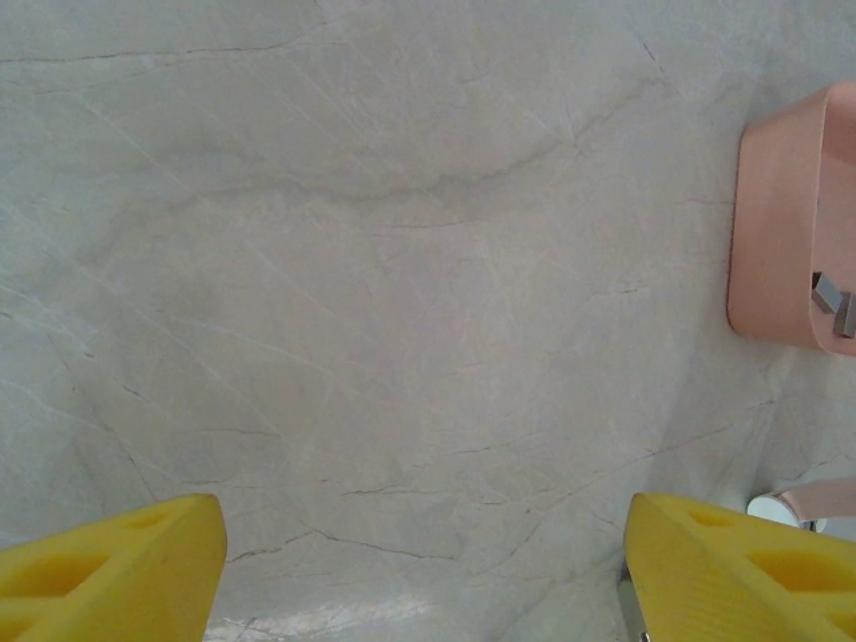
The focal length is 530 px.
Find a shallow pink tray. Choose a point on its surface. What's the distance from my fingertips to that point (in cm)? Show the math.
Where the fingertips would meet: at (424, 521), depth ≈ 9.3 cm
Shallow pink tray: at (795, 213), depth ≈ 24.3 cm
Ahead = object depth - fingertip depth = 24.3 - 9.3 = 15.0 cm
Right of the fingertips ≈ 17.5 cm
Down from the fingertips ≈ -8.6 cm
Straight-line distance = √(ahead² + right² + down²) = √(15.0² + 17.5² + (-8.6)²) = 24.6 cm
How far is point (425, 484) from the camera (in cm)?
20.0
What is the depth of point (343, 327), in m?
0.185
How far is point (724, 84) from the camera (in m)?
0.274
